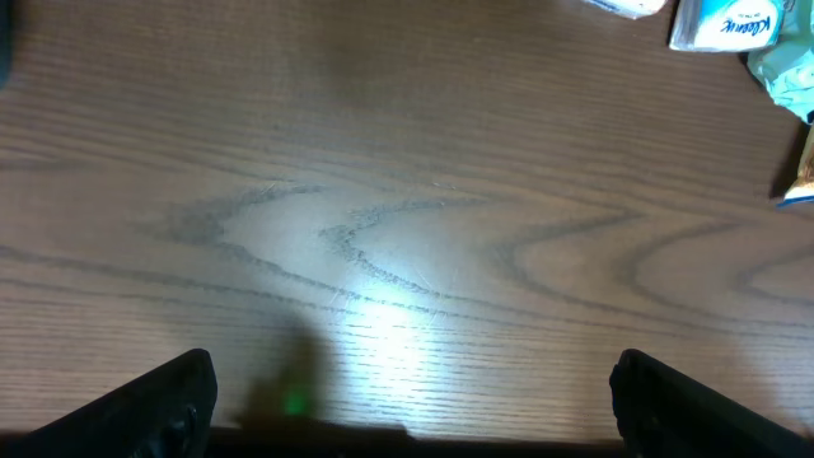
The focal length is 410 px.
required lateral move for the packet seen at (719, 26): Right.
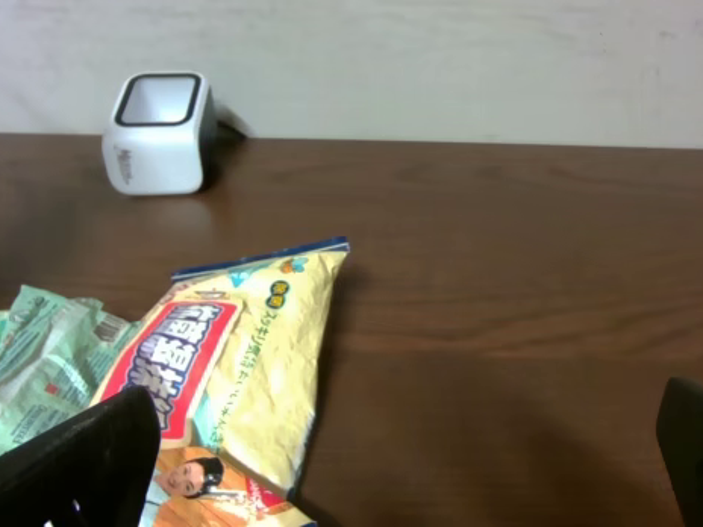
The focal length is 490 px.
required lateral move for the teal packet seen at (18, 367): Left.
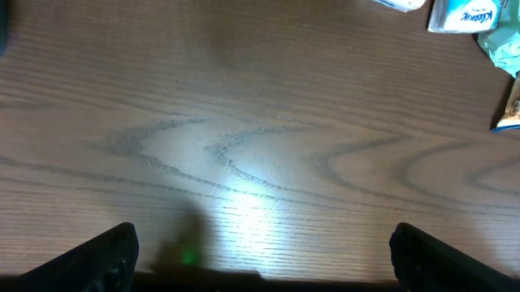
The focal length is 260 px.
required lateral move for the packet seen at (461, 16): Right.
